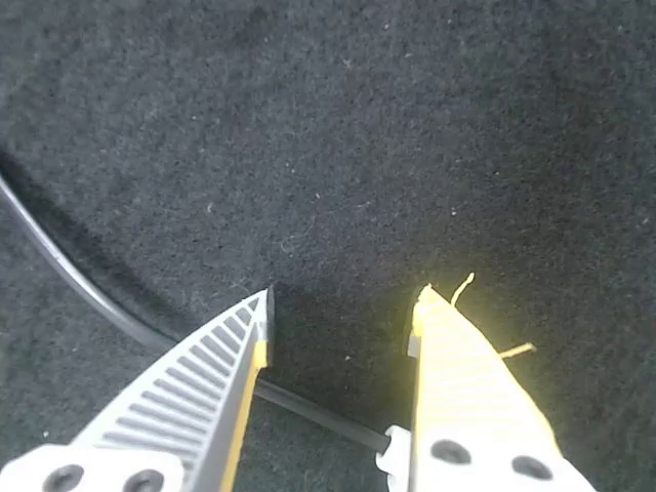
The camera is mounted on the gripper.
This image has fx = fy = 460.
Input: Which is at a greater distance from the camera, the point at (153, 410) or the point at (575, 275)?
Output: The point at (575, 275)
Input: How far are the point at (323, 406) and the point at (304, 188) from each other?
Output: About 6.2cm
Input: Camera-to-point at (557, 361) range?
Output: About 13.6cm
